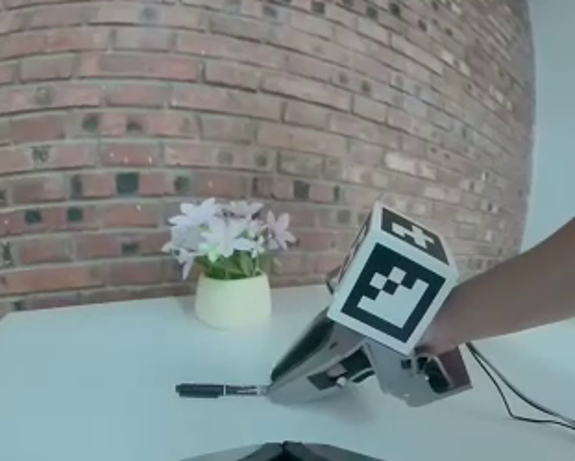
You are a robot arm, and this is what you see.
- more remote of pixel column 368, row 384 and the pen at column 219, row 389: pixel column 368, row 384
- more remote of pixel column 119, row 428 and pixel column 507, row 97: pixel column 507, row 97
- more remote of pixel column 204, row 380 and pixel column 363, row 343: pixel column 204, row 380
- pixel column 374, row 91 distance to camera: 753 mm
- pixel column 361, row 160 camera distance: 756 mm
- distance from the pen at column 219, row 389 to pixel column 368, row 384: 173 mm
